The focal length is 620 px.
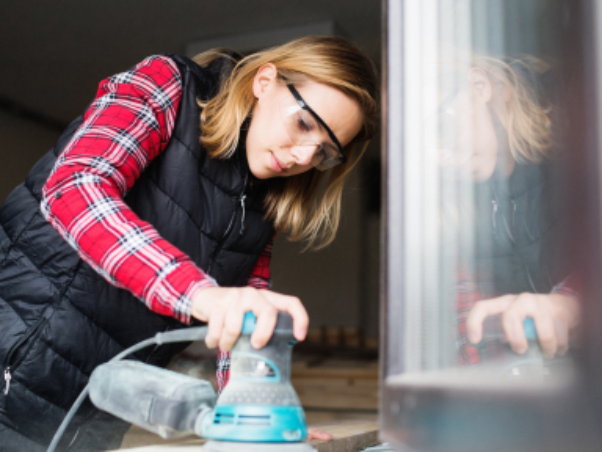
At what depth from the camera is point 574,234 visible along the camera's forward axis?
338 mm

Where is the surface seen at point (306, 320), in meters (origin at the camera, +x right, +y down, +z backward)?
(0.01, 0.13, -0.88)

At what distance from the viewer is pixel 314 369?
3.96 m

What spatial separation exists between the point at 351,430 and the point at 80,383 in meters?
0.56

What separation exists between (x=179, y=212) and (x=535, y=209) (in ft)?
2.95

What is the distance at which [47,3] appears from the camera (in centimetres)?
368

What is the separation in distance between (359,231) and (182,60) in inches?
185

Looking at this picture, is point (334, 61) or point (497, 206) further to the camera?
point (334, 61)

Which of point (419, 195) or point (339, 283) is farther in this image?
point (339, 283)

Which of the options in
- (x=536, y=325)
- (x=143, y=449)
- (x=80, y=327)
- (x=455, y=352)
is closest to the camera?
(x=536, y=325)

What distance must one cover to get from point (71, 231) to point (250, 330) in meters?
0.34

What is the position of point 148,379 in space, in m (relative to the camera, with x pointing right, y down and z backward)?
(-0.22, 0.22, -0.88)

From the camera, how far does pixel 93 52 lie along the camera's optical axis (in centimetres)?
423

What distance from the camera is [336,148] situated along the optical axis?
1.29 metres

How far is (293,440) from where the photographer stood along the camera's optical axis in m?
0.84

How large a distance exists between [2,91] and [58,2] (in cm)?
151

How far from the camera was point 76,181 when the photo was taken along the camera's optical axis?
975 millimetres

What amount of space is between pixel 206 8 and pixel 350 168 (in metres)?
2.57

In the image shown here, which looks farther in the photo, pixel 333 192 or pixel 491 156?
pixel 333 192

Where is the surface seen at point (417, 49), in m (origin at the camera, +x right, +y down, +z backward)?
(0.13, -0.19, -0.66)

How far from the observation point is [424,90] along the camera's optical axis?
0.66 m

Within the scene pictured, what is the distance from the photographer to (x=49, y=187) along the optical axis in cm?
100

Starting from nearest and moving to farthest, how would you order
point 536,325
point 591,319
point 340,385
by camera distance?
point 591,319, point 536,325, point 340,385
